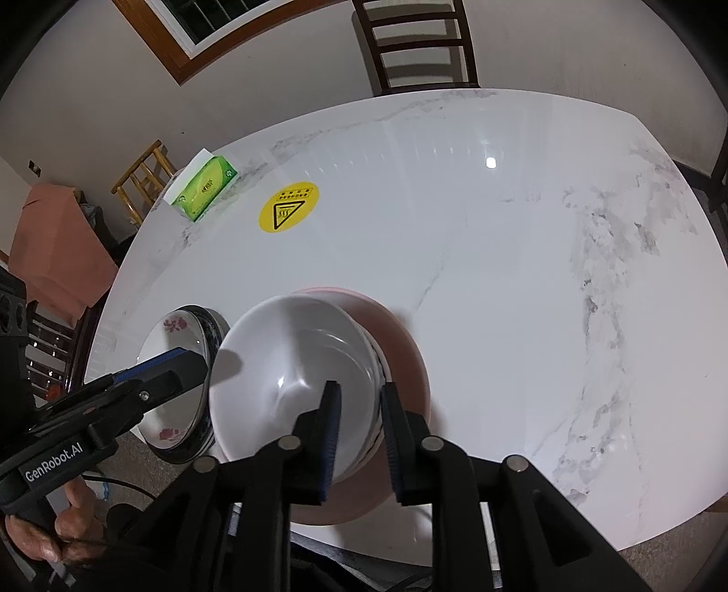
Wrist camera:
Of the two, the surface at 229,274 and the surface at 233,437, which is closest to the camera?
The surface at 233,437.
please estimate depth for the surface at 241,418
0.160 metres.
What distance is the surface at 510,332 from the camera at?
0.210 metres.
Okay, the surface at 277,423 versus the surface at 460,406: which one's closer to the camera?
The surface at 277,423.
Where along the depth axis is the surface at 157,384, counting from the camera?
0.104 metres.
